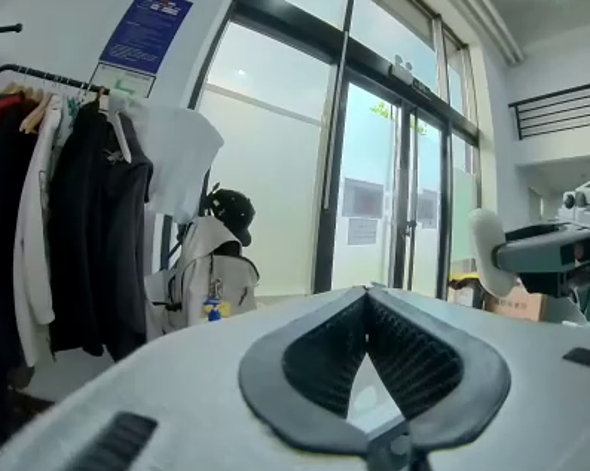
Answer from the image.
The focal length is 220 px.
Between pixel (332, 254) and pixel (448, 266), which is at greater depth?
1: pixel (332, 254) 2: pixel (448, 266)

2

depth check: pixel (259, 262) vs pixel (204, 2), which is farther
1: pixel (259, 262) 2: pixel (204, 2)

1

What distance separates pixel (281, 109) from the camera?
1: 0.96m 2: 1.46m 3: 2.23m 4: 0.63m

2

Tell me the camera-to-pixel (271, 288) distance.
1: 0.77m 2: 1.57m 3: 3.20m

2

